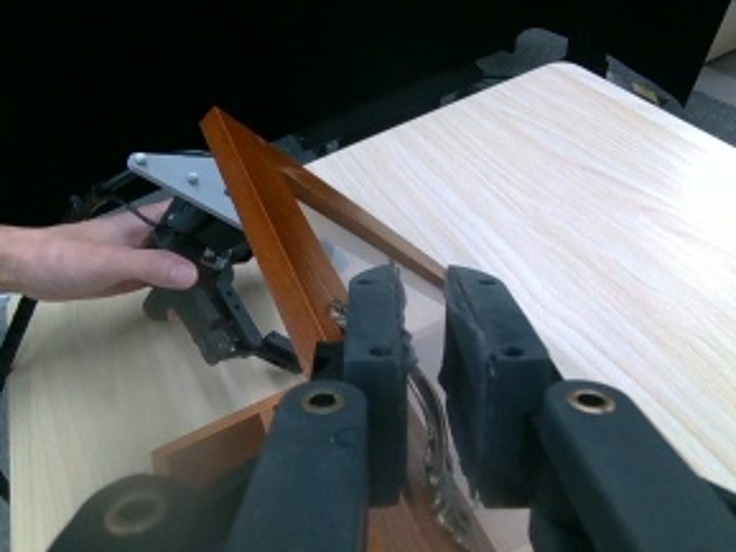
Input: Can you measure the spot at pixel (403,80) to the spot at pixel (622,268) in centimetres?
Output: About 98.0 cm
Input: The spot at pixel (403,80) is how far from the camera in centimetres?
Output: About 126.3 cm
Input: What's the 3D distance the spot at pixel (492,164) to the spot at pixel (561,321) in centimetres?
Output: About 18.4 cm
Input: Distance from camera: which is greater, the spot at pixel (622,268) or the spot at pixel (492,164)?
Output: The spot at pixel (492,164)
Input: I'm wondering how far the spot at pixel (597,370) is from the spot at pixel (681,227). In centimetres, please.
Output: About 14.9 cm
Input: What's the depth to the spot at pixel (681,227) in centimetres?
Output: About 41.1 cm
